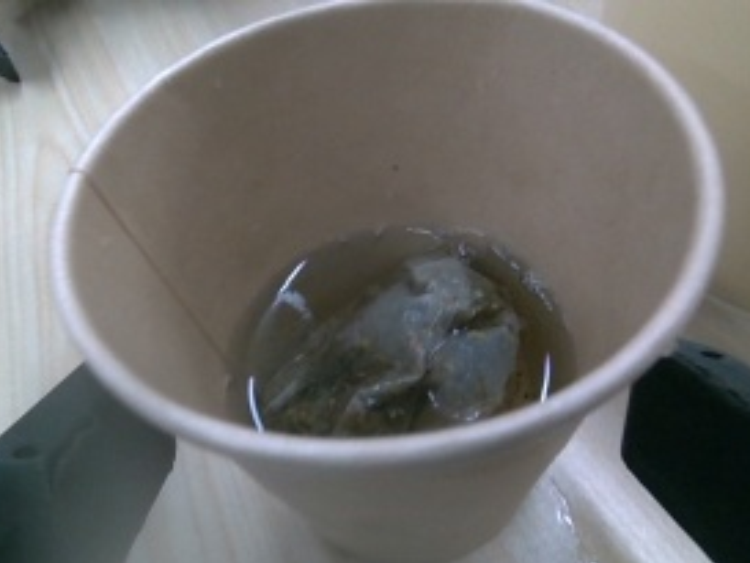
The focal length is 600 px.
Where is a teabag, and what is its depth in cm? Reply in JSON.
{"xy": [399, 366], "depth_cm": 10.0}
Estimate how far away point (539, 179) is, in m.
0.095
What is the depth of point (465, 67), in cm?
9.1
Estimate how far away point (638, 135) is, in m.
0.072
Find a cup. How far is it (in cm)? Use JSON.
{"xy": [482, 116], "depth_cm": 9.6}
